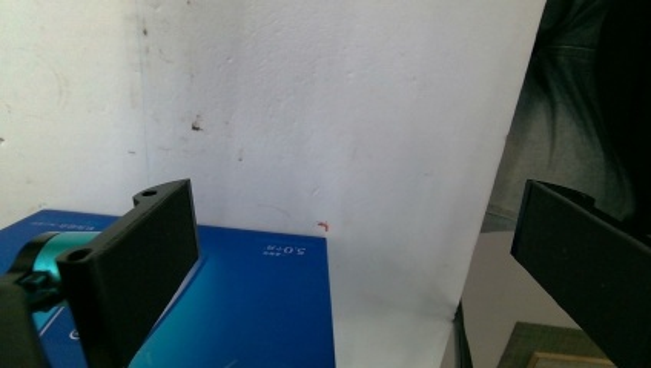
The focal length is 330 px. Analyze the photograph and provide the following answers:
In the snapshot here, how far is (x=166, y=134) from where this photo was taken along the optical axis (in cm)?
26.5

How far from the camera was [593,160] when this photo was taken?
0.361 m

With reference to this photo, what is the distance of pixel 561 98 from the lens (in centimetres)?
37.7

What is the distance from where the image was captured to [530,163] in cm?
37.2

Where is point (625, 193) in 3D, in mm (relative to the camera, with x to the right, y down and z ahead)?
(334, 11, 368)

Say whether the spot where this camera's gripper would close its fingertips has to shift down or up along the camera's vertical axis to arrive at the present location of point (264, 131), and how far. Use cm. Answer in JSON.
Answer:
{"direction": "up", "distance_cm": 5.0}

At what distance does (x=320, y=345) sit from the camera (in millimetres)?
186

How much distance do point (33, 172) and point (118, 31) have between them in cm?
13.8

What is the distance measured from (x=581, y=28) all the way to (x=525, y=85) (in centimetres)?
7.5

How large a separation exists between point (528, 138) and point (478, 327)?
107.6 centimetres

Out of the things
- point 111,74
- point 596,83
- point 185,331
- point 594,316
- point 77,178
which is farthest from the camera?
point 596,83

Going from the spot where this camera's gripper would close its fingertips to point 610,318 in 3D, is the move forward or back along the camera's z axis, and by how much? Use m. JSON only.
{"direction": "back", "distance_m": 0.045}

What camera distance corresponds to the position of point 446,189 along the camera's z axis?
0.966 ft

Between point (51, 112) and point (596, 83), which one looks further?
point (596, 83)

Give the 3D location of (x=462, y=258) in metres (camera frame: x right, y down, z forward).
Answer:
(0.131, 0.071, 0.319)

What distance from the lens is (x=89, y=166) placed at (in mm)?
270

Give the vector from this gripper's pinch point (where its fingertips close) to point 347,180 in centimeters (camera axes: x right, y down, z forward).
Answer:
(0.9, -1.1, 17.3)

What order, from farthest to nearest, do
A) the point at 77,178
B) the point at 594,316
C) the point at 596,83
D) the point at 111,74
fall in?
the point at 596,83 > the point at 77,178 > the point at 111,74 > the point at 594,316

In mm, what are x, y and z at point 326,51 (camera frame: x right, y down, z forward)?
(0, -101, 251)

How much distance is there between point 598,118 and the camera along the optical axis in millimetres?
353

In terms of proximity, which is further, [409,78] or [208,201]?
[208,201]

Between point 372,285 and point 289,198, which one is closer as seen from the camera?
point 289,198

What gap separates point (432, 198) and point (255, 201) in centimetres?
15.5

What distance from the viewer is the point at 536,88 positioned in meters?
0.398

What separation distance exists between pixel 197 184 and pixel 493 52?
0.261 meters

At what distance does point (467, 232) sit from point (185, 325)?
24.7 centimetres

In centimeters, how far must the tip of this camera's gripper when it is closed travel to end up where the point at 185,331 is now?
13.4
